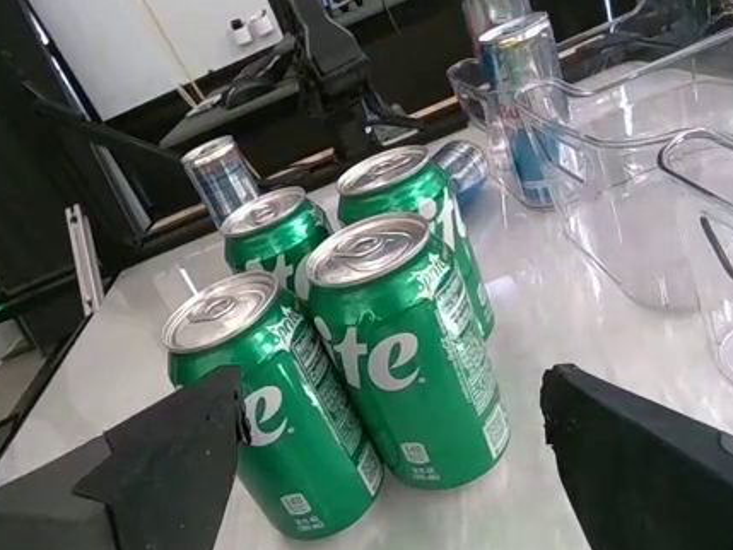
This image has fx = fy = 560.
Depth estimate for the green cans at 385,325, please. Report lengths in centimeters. 21.0
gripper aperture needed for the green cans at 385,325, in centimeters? 6.0
